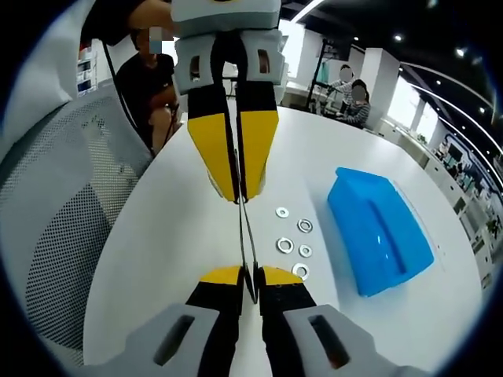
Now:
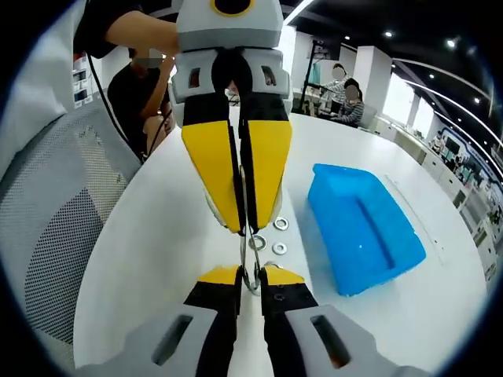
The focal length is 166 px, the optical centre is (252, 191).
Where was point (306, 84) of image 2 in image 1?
[314, 83]
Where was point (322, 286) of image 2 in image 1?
[344, 288]
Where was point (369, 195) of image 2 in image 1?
[383, 200]
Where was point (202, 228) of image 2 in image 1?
[226, 229]
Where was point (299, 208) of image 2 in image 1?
[321, 210]
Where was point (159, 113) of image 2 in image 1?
[166, 105]
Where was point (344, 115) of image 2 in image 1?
[350, 116]
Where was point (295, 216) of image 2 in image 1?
[317, 218]
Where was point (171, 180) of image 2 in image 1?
[187, 176]
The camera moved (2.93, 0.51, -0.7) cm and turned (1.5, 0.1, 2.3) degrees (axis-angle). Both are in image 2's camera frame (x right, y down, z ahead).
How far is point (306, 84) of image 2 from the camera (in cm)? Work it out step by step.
In image 1: (314, 83)
Lens distortion: too large to triangulate
Depth ≈ 147.0 cm
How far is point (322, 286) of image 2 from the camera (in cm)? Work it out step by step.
In image 1: (344, 288)
Lens distortion: too large to triangulate
Depth ≈ 13.5 cm
